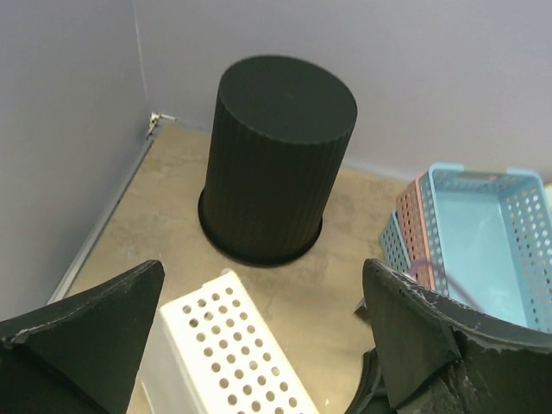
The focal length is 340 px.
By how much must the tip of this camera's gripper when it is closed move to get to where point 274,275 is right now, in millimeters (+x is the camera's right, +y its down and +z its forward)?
(-2, 88, 433)

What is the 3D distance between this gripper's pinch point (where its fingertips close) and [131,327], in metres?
0.06

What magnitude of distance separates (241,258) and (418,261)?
288mm

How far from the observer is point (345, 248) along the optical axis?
0.64 metres

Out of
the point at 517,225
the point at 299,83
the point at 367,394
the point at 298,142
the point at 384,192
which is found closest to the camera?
the point at 367,394

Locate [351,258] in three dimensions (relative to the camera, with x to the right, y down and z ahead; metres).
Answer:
(0.134, 0.091, 0.631)

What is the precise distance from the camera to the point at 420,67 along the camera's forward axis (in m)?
0.60

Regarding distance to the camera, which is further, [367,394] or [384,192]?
[384,192]

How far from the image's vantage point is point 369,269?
135mm

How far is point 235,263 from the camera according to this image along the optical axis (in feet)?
1.90

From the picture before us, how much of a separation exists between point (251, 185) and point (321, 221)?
0.24m

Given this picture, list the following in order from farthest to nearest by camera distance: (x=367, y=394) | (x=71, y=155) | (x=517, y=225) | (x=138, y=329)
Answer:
(x=517, y=225) > (x=71, y=155) > (x=367, y=394) > (x=138, y=329)

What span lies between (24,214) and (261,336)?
1.153 feet

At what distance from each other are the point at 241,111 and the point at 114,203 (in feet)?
1.16

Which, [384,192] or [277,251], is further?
[384,192]

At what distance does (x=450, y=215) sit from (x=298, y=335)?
1.100 ft

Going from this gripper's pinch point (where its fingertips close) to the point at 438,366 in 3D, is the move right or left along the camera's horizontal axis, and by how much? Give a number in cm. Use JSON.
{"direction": "right", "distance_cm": 4.5}

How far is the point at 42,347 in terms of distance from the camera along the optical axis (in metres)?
0.07

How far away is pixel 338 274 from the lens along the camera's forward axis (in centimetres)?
60.6

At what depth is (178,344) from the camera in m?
0.29

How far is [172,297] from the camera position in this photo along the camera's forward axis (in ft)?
1.73

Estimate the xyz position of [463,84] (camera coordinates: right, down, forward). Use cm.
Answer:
(33.6, -23.1, 60.9)

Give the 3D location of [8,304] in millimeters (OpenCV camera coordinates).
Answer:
(-356, 123, 433)

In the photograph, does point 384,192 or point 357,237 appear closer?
point 357,237

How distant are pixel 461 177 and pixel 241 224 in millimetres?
365

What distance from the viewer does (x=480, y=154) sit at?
2.372ft

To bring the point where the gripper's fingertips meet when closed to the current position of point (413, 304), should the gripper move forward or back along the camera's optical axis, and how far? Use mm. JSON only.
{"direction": "back", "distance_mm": 56}
